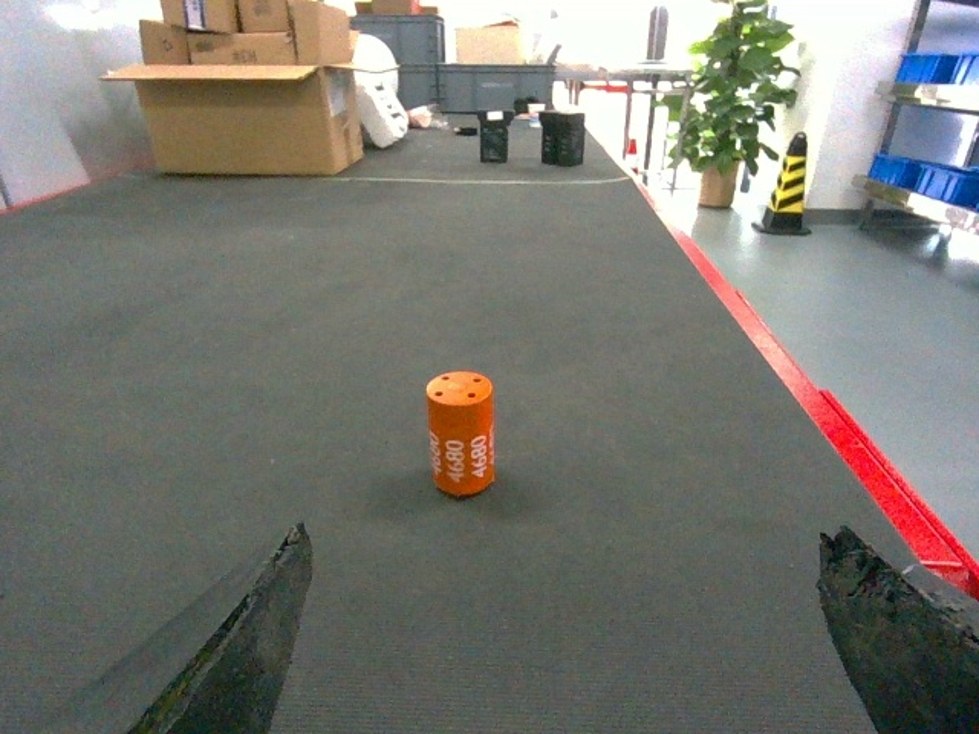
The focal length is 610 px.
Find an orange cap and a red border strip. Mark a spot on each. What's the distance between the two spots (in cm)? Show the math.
Orange cap: at (461, 433), depth ≈ 40.3 cm
Red border strip: at (857, 444), depth ≈ 48.0 cm
Gap across the image ≈ 30.8 cm
Depth gap = 48.0 − 40.3 = 7.7 cm
Total distance = √(gap across the image² + depth gap²) = √(30.8² + 7.7²) = 31.7 cm
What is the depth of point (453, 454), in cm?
41.1
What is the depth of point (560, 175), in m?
1.511
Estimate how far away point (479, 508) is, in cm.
42.1
